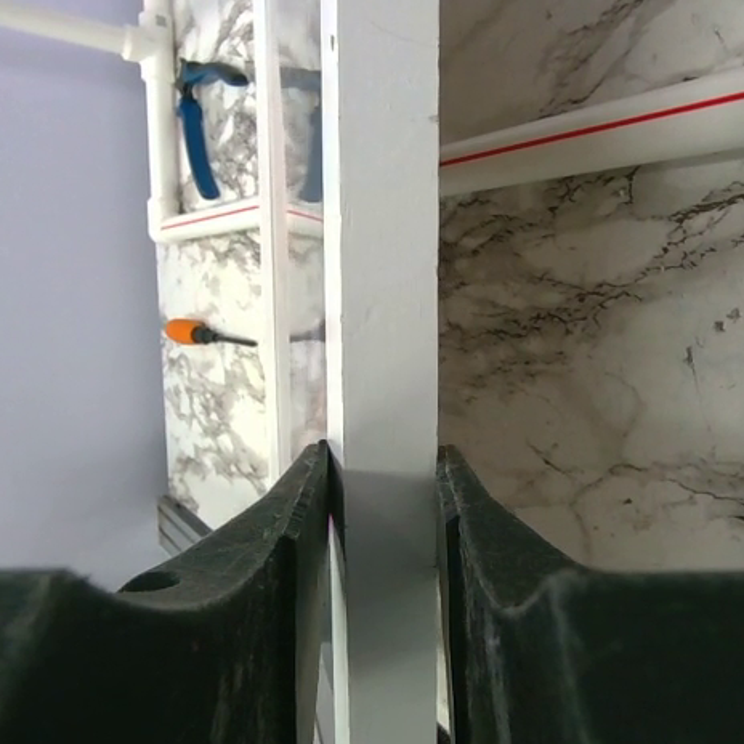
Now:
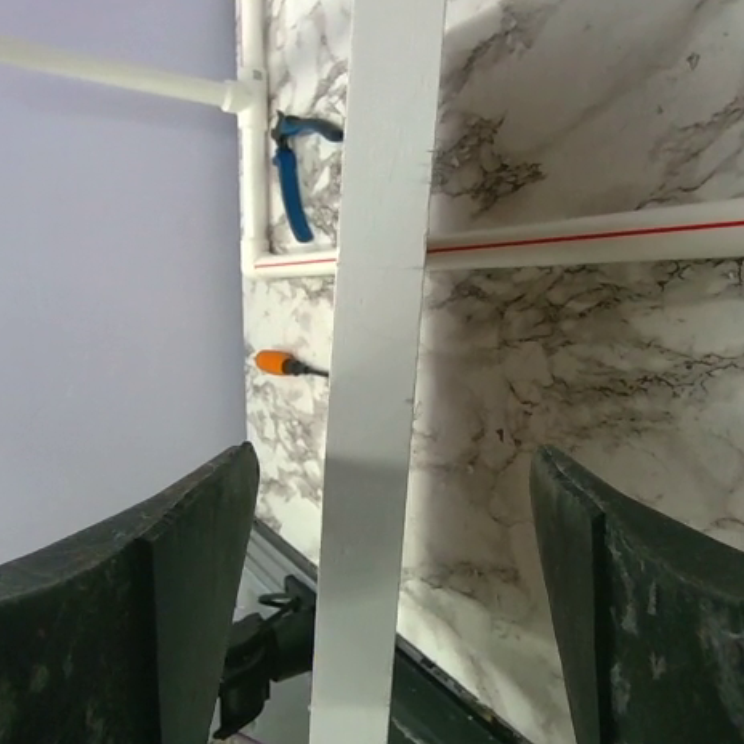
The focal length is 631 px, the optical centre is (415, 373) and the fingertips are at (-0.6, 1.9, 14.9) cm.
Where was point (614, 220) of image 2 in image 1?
[511, 134]
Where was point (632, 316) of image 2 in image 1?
[524, 248]
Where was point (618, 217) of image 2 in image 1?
[513, 130]
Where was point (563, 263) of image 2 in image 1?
[457, 193]
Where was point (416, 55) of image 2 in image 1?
out of view
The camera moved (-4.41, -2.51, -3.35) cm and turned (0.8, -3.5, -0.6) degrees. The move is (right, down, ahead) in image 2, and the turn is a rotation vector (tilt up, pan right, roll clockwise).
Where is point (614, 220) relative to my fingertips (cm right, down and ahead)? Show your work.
Match in image 1: (511, 134)
Lens distortion: small
Corrected for the turn = (511, 134) rotated by (-0.8, 3.5, 0.6) degrees = (553, 143)
Disparity in y = 143 - 220 = -77 px
Pixels from centre = 143 - 373 = -230 px
Depth = (focal length * move down - pixels from centre * move ahead) / disparity = (631 * (-2.51) - (-230) * (-3.35)) / (-77) = (-1583.81 - 770.5) / (-77) = -2354.31 / (-77) = 30.6 cm
Right of the camera = (x - centre x) * depth / focal length = (614 - 415) * 30.6 / 631 = 9.7 cm
Down from the camera = (y - centre y) * depth / focal length = (220 - 373) * 30.6 / 631 = -7.4 cm
Offset = (right, down, depth) - fingertips = (9.7, -7.4, 30.6) - (-0.6, 1.9, 14.9) = (10.3, -9.3, 15.7) cm
Between the fingers? no
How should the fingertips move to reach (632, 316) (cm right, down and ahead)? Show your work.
Match in image 1: (524, 248)
Lens distortion: small
Corrected for the turn = (524, 248) rotated by (-0.8, 3.5, 0.6) degrees = (565, 257)
Disparity in x = 565 - 632 = -67 px
Pixels from centre = 565 - 415 = 150 px
Depth = (focal length * move right - pixels from centre * move ahead) / disparity = (631 * (-4.41) - 150 * (-3.35)) / (-67) = (-2782.71 - (-502.5)) / (-67) = -2280.21 / (-67) = 34.0 cm
Right of the camera = (x - centre x) * depth / focal length = (632 - 415) * 34.0 / 631 = 11.7 cm
Down from the camera = (y - centre y) * depth / focal length = (316 - 373) * 34.0 / 631 = -3.1 cm
Offset = (right, down, depth) - fingertips = (11.7, -3.1, 34.0) - (-0.6, 1.9, 14.9) = (12.3, -5.0, 19.1) cm
Between the fingers? no
